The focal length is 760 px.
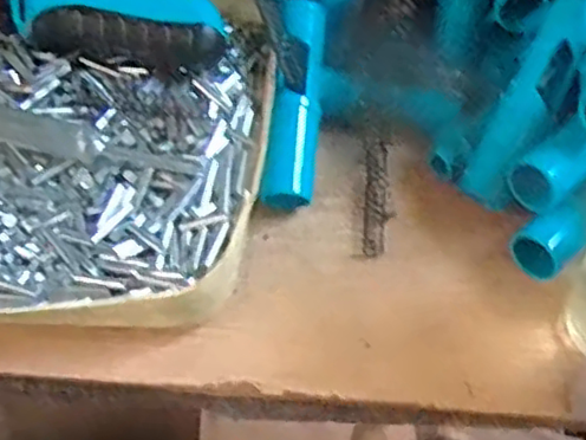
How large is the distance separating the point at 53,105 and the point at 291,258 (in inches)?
6.04

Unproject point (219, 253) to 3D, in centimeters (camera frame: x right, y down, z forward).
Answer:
(-3.4, 1.6, 36.3)

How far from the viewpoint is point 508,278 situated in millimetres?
409

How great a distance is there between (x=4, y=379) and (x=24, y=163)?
0.109 metres

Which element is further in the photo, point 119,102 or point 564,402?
point 119,102

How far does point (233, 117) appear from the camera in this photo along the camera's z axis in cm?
42.5

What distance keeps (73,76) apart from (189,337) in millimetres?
162

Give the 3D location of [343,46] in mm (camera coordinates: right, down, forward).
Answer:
(32, -107, 471)

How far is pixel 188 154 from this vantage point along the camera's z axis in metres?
0.403

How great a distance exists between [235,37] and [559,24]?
0.620 ft

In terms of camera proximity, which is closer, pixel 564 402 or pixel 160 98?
pixel 564 402

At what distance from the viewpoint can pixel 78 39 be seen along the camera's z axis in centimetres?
42.8

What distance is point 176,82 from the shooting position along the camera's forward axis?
17.04 inches

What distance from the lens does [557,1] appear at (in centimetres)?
41.1

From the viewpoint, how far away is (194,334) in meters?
0.388

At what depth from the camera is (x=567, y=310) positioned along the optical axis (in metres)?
0.394

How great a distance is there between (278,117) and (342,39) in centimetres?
8.4

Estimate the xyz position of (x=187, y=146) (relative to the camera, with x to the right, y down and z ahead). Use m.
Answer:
(-0.055, -0.039, 0.405)

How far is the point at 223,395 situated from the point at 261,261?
7.9 cm

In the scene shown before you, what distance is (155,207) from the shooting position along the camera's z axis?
1.286ft
